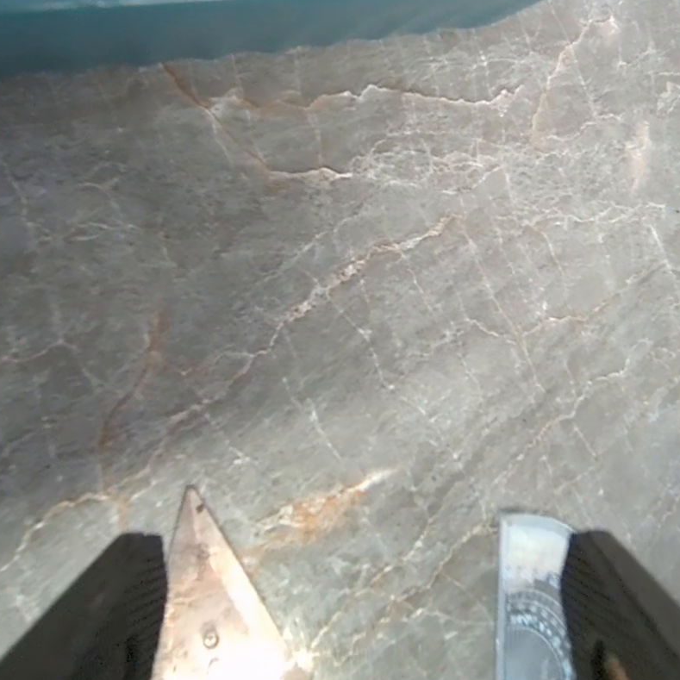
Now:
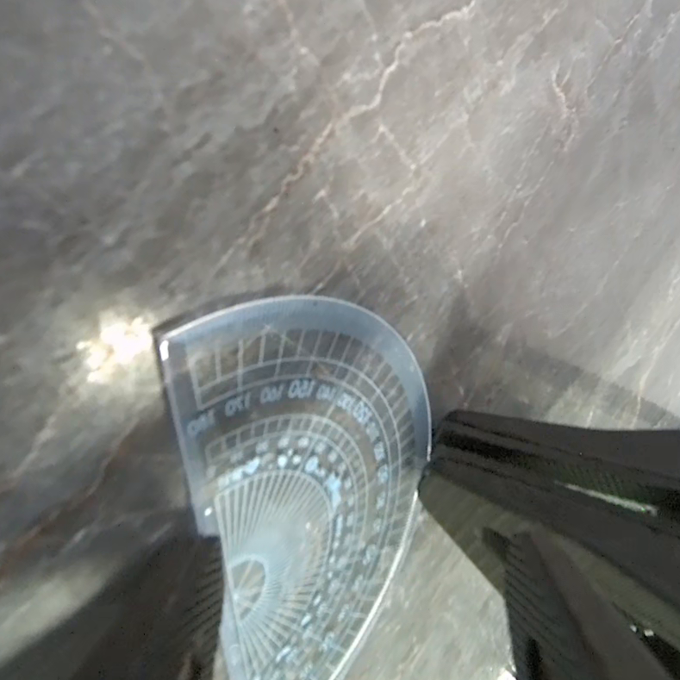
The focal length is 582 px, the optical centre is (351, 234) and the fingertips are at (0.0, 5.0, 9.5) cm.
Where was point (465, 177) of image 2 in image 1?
[628, 469]
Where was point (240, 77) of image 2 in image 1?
[511, 394]
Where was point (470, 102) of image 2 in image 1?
[628, 423]
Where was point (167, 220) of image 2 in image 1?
[476, 453]
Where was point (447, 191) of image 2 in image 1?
[616, 475]
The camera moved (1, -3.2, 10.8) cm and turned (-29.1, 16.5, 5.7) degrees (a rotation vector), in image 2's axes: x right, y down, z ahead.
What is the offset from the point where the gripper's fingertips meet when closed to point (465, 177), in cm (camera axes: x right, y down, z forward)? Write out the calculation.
Same point in image 1: (628, 469)
Lens distortion: small, but non-square pixels can throw off triangulation
Depth ≈ 12.1 cm
Right of the camera = (x − centre x) × depth / focal length = (465 − 351) × 12.1 / 582 = 2.4 cm
Down from the camera = (y − centre y) × depth / focal length = (177 − 234) × 12.1 / 582 = -1.2 cm
Offset = (right, down, depth) − fingertips = (2.4, -1.2, 12.1) − (0.0, 5.0, 9.5) = (2.4, -6.2, 2.6) cm
If I closed now, would that point be between the fingertips? no
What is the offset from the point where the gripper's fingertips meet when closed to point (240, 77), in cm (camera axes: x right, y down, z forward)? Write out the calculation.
Same point in image 1: (511, 394)
Lens distortion: small
Corrected for the turn = (511, 394) rotated by (29.1, -16.5, -5.7) degrees = (336, 82)
Disparity in x = 336 − 240 = 96 px
Pixels from centre = 336 − 351 = -15 px
Depth = (focal length × move right − pixels from centre × move ahead) / disparity = (582 × 1 − (-15) × 10.8) / 96 = (582 − (-162)) / 96 = 744 / 96 = 7.8 cm
Right of the camera = (x − centre x) × depth / focal length = (240 − 351) × 7.8 / 582 = -1.5 cm
Down from the camera = (y − centre y) × depth / focal length = (77 − 234) × 7.8 / 582 = -2.1 cm
Offset = (right, down, depth) − fingertips = (-1.5, -2.1, 7.8) − (0.0, 5.0, 9.5) = (-1.5, -7.1, -1.7) cm
If I closed now, would that point be between the fingertips? no
